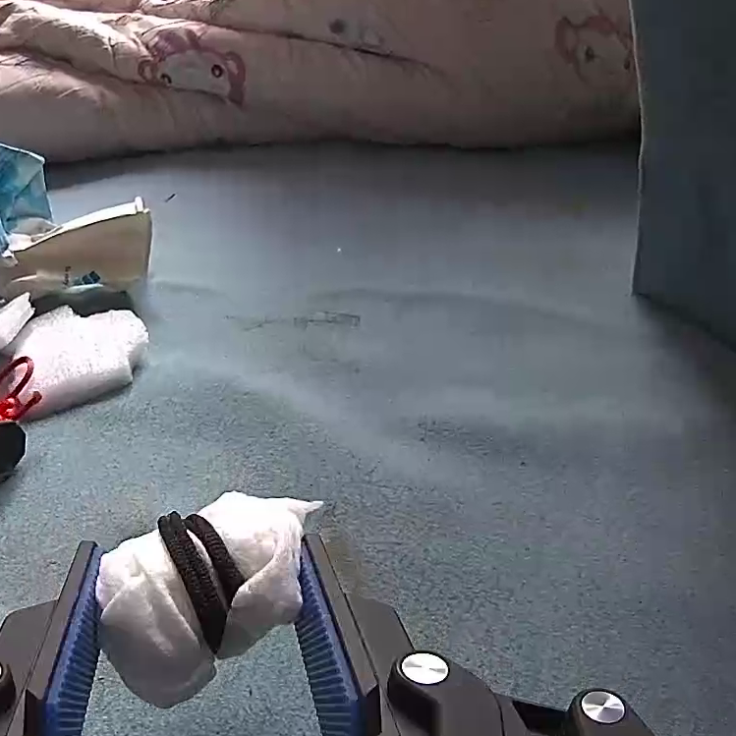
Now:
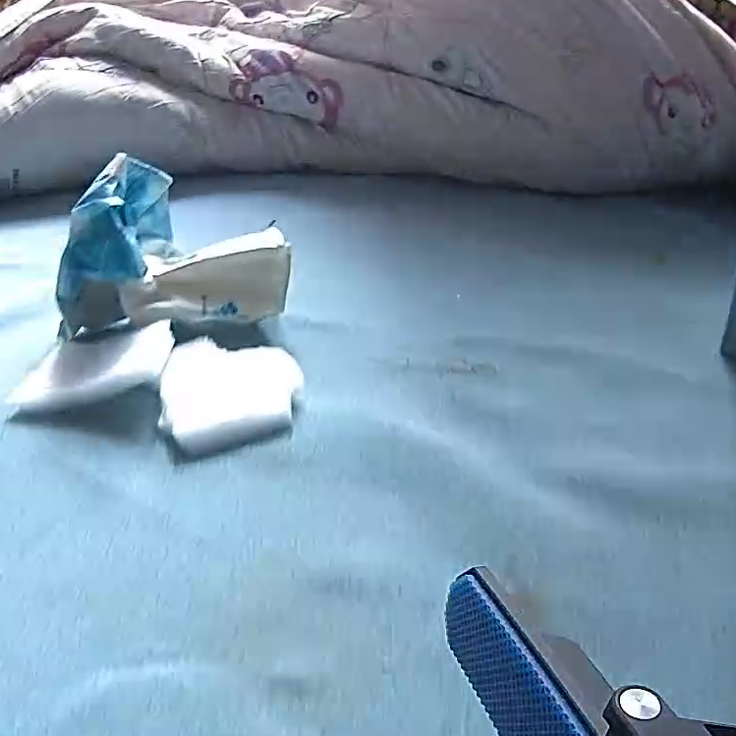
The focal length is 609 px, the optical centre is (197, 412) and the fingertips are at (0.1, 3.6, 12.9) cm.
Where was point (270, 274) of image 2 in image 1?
[131, 241]
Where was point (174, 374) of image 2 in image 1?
[24, 342]
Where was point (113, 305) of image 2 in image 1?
out of view
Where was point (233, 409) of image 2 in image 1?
[73, 370]
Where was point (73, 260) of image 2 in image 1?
out of view
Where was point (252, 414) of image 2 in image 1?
[91, 374]
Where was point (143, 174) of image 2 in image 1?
[12, 157]
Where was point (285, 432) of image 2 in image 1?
[124, 390]
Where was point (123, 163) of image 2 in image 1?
out of view
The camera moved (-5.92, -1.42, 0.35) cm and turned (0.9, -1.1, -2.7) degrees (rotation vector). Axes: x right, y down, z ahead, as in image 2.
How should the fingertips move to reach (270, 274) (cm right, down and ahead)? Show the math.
In image 1: (131, 241)
Lens distortion: small
With the camera's turn undone = (131, 241) rotated by (-0.9, 1.1, 2.7) degrees = (151, 249)
Shift in x = 151 - 270 = -119 px
Pixels from centre = 151 - 197 = -46 px
Depth = (focal length * move right - pixels from centre * move ahead) / shift = (609 * (-5.92) - (-46) * 0.35) / (-119) = (-3605.28 - (-16.1)) / (-119) = -3589.18 / (-119) = 30.2 cm
Right of the camera ≈ 3.7 cm
Down from the camera ≈ -7.0 cm
Offset = (right, down, depth) - fingertips = (3.7, -7.0, 30.2) - (0.1, 3.6, 12.9) = (3.6, -10.6, 17.3) cm
Between the fingers? no
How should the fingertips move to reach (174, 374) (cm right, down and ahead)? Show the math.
In image 1: (24, 342)
Lens distortion: small
With the camera's turn undone = (24, 342) rotated by (-0.9, 1.1, 2.7) degrees = (40, 344)
Shift in x = 40 - 174 = -134 px
Pixels from centre = 40 - 197 = -157 px
Depth = (focal length * move right - pixels from centre * move ahead) / shift = (609 * (-5.92) - (-157) * 0.35) / (-134) = (-3605.28 - (-54.95)) / (-134) = -3550.33 / (-134) = 26.5 cm
Right of the camera = (x - centre x) * depth / focal length = (174 - 197) * 26.5 / 609 = -1.0 cm
Down from the camera = (y - centre y) * depth / focal length = (374 - 412) * 26.5 / 609 = -1.7 cm
Offset = (right, down, depth) - fingertips = (-1.0, -1.7, 26.5) - (0.1, 3.6, 12.9) = (-1.1, -5.3, 13.6) cm
Between the fingers? no
